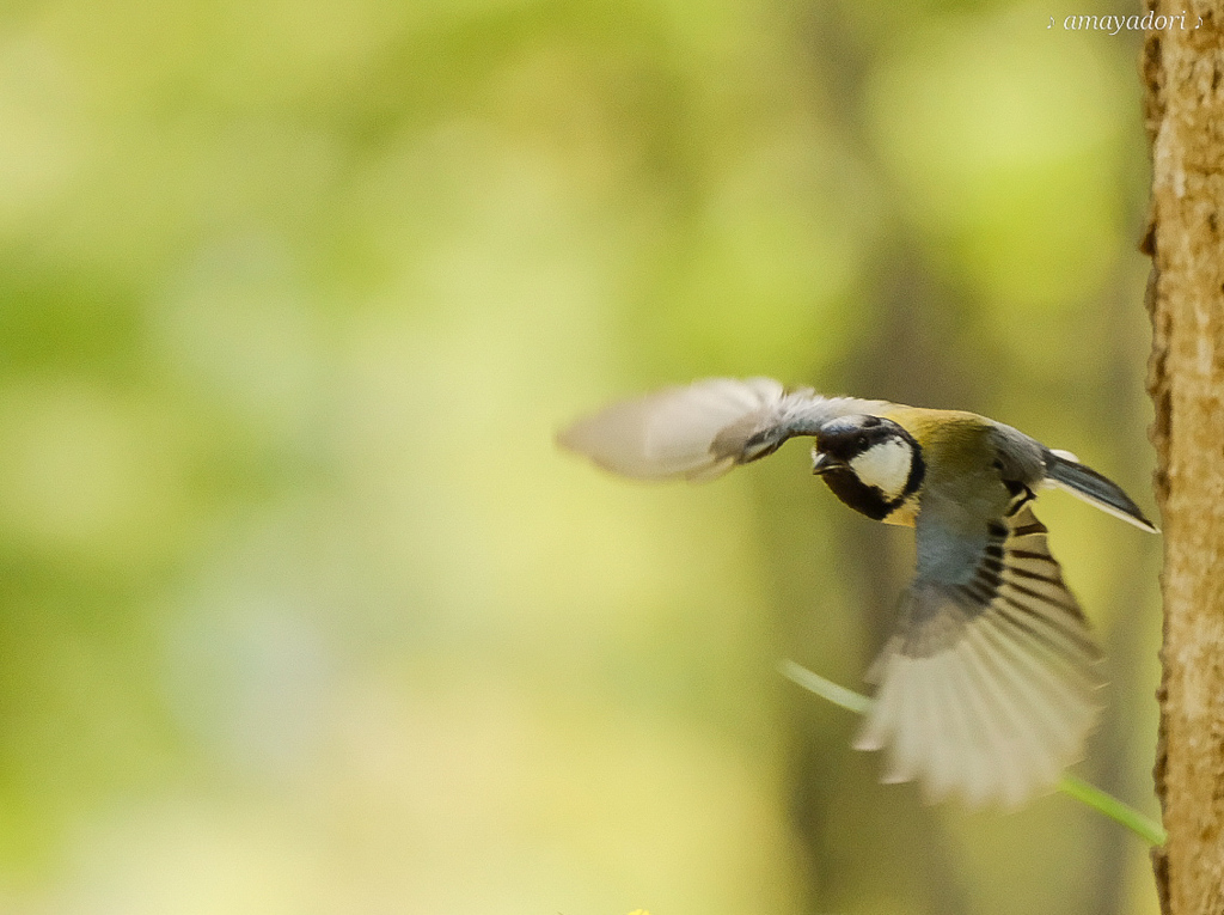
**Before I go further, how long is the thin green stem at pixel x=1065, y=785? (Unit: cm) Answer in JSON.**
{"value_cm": 10.7}

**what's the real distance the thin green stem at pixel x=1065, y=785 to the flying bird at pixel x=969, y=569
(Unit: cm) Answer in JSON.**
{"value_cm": 10.0}

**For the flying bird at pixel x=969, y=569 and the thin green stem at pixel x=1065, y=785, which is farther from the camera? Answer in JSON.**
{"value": "thin green stem"}

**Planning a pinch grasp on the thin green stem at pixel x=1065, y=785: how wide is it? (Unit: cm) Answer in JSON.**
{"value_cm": 0.4}

